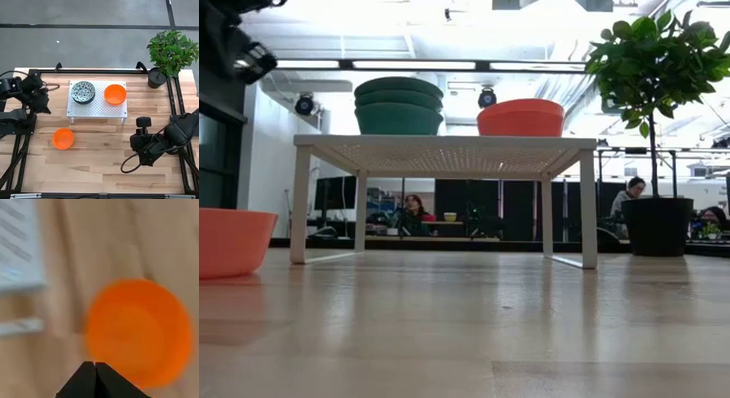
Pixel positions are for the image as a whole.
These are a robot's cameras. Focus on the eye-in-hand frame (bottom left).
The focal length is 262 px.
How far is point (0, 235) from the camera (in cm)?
18.6
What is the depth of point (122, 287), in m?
0.291
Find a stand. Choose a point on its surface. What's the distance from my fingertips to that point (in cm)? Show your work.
Where the fingertips would meet: pixel (99, 376), depth ≈ 11.0 cm
Stand: pixel (139, 333), depth ≈ 32.2 cm
Forward = object depth - fingertip depth = 32.2 - 11.0 = 21.2 cm
Right of the fingertips ≈ 6.9 cm
Down from the fingertips ≈ -1.6 cm
Distance = sqrt(forward^2 + right^2 + down^2) = sqrt(21.2^2 + 6.9^2 + (-1.6)^2) = 22.4 cm
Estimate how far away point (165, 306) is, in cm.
31.2
